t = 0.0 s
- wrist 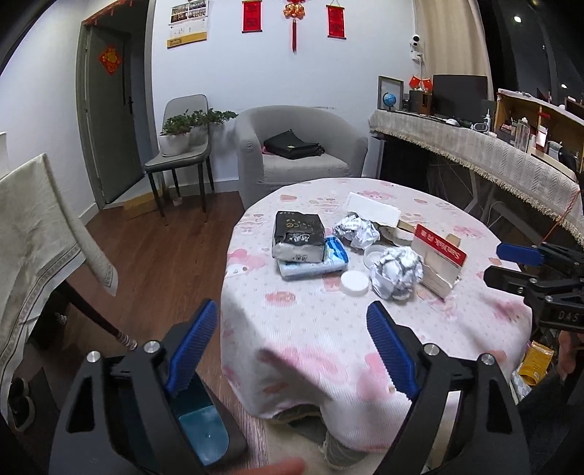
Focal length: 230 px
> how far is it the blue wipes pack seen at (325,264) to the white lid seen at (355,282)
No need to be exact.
About 36 millimetres.
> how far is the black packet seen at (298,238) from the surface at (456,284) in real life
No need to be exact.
About 206 millimetres, straight-line.
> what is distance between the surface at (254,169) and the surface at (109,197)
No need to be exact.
1852 millimetres or so.
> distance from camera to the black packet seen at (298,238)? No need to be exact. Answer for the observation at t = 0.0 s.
The camera is 231 millimetres from the black packet seen at (298,238).
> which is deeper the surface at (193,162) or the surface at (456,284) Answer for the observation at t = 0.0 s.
That would be the surface at (193,162).
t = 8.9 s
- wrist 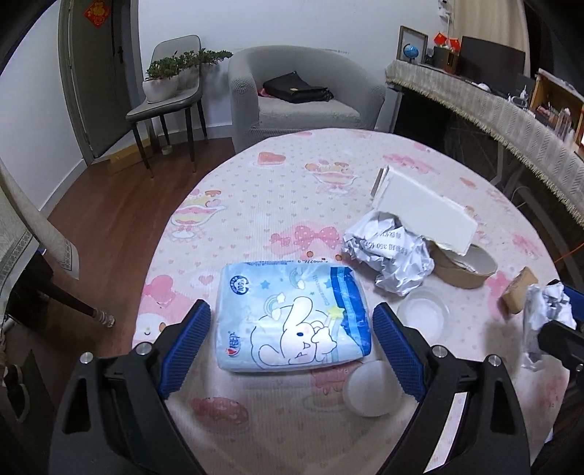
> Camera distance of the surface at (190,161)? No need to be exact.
1229 millimetres, roughly.
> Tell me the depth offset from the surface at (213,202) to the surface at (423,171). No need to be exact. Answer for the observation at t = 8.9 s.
About 61 millimetres further away.
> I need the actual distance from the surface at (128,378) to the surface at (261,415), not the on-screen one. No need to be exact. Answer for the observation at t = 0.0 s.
It's about 281 millimetres.
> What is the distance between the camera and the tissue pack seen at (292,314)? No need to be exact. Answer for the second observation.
Roughly 106 millimetres.
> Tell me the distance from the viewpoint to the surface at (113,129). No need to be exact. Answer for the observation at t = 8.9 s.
Depth: 1580 millimetres.
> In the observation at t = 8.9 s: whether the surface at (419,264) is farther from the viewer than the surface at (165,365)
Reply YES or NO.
YES
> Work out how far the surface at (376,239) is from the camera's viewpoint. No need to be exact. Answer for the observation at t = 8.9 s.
It's 122 millimetres away.
